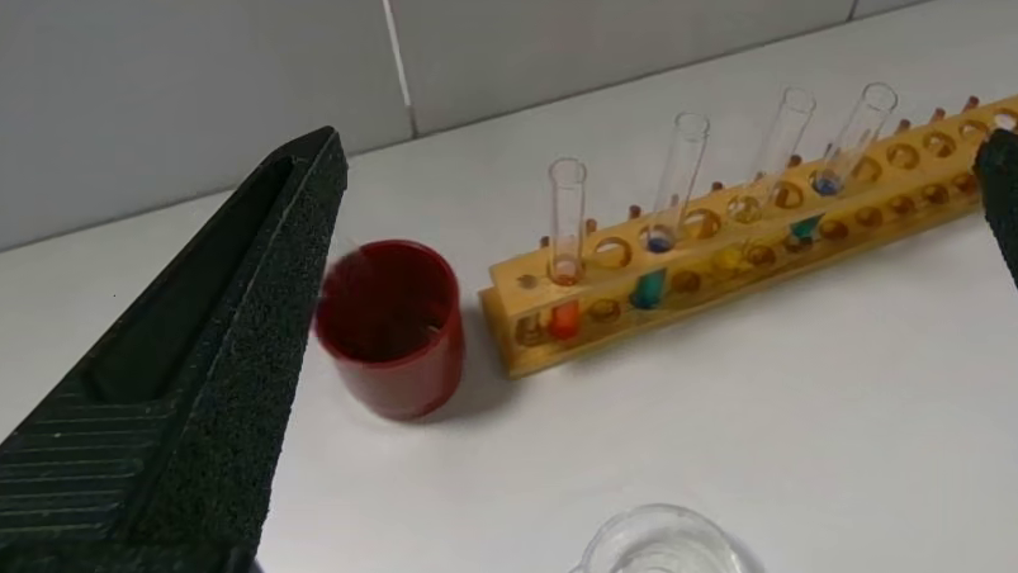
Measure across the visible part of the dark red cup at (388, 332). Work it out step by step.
Actual span ≈ 10.6 cm
Edges: (380, 241), (397, 419)
Span in pixels = √((397 − 380)² + (419 − 241)²) = 179 px
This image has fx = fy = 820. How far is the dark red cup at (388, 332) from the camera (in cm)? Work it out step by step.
Depth = focal length × actual span ÷ span in pixels = 820 × 10.6 ÷ 179 = 48.6 cm
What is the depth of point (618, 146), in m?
0.644
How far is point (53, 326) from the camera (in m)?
0.541
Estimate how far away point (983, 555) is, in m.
0.459
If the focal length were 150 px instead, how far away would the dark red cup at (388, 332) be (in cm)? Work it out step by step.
Depth = focal length × actual span ÷ span in pixels = 150 × 10.6 ÷ 179 = 8.9 cm
